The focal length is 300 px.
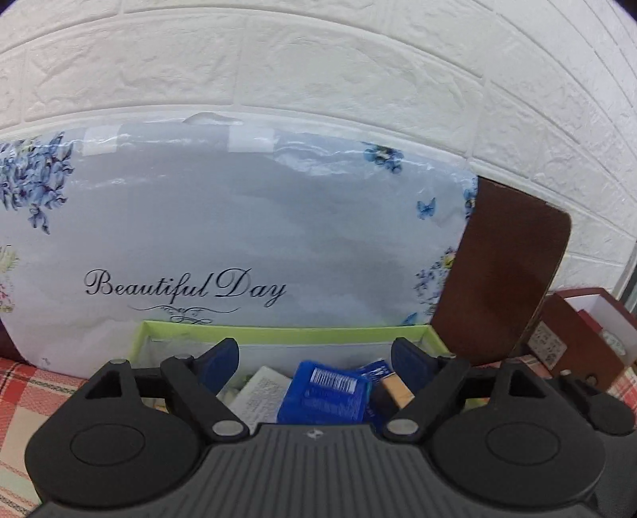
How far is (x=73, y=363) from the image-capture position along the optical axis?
23.2 cm

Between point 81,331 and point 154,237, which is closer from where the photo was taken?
point 154,237

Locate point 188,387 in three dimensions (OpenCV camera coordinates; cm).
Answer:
(-3.7, 3.5, 7.6)

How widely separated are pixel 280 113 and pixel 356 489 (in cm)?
20.7

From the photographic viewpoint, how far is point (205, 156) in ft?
0.555

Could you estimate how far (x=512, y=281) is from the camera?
0.957ft

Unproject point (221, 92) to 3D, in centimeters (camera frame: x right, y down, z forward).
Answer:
(-6.3, -12.0, 16.8)

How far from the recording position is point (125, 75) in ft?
0.467

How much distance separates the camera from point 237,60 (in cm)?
15.8

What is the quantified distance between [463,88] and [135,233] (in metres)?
0.283

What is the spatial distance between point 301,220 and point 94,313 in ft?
0.651

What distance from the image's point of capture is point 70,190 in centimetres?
15.2

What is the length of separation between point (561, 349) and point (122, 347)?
0.572m

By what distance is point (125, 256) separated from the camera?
0.619 feet

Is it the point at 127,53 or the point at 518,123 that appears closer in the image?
the point at 127,53

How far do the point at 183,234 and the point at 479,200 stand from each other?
0.799ft

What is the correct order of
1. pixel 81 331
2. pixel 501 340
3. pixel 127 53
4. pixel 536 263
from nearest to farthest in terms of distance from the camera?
pixel 127 53
pixel 81 331
pixel 536 263
pixel 501 340

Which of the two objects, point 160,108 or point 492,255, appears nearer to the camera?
point 160,108

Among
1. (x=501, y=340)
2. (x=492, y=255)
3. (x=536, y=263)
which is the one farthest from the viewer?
(x=501, y=340)

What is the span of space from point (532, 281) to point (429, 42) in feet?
0.986

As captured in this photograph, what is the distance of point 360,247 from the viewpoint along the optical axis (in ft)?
0.744

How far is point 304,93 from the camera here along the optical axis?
179mm

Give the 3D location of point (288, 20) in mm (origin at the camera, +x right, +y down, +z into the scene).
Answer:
(-18, -169, 148)
